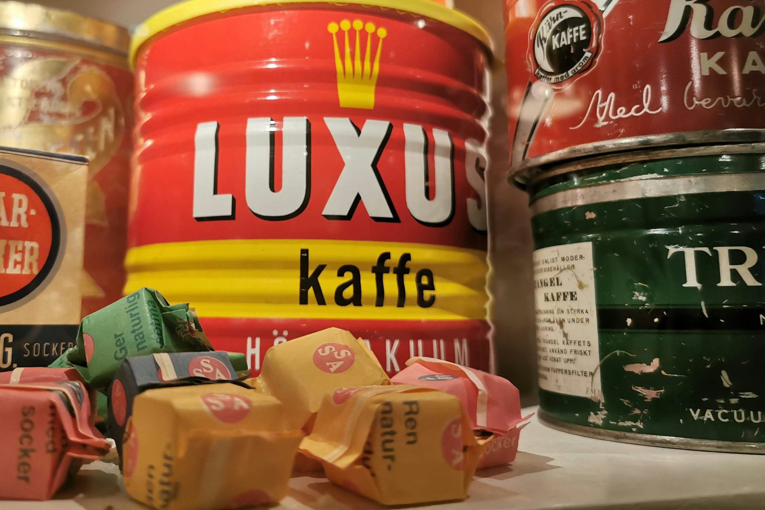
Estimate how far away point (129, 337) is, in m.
0.193
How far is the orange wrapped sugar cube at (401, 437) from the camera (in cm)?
14.3
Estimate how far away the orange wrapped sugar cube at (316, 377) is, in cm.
18.6
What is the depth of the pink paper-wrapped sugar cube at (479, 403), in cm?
17.8
